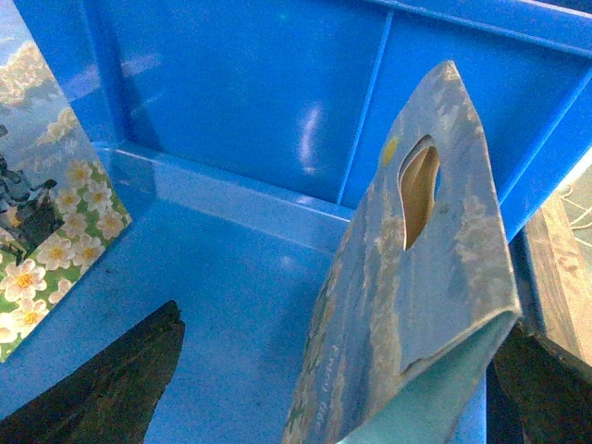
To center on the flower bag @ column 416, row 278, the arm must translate right.
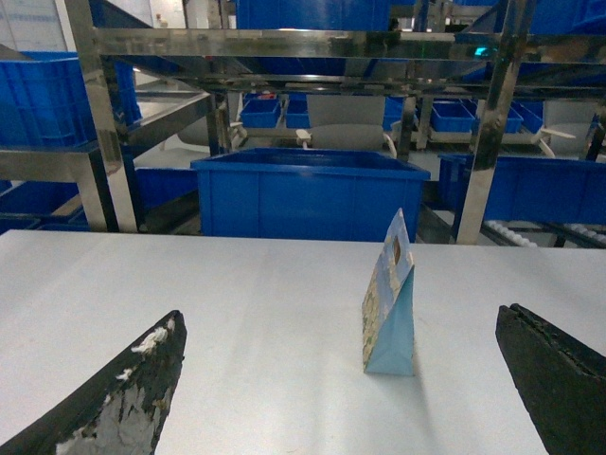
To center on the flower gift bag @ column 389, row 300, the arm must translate right.
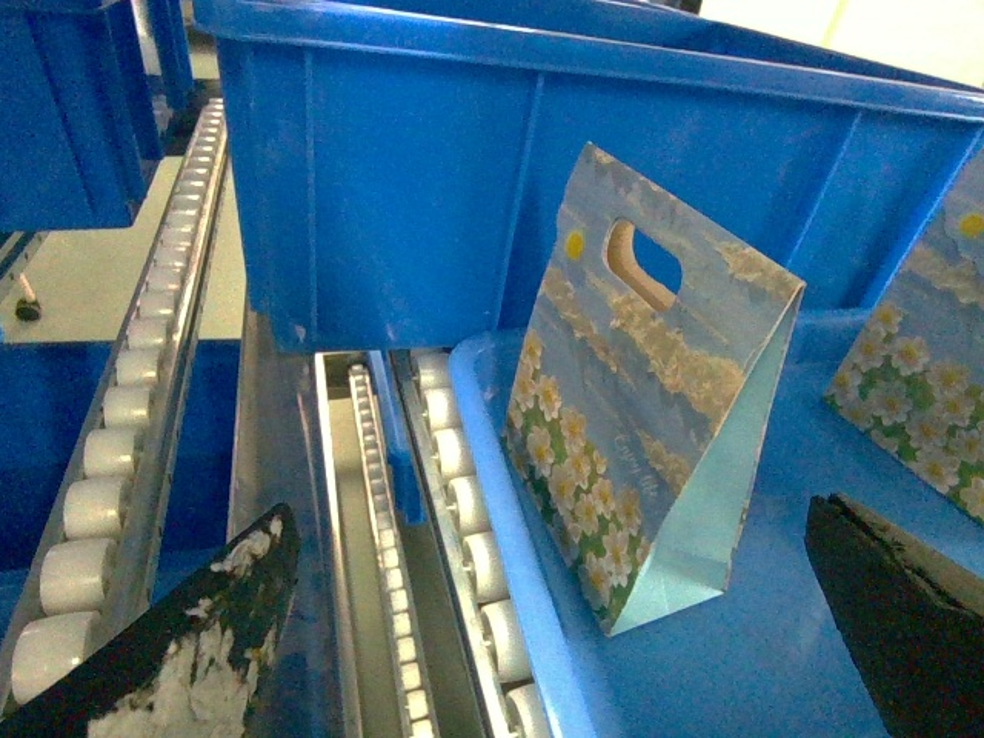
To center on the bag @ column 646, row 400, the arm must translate right.
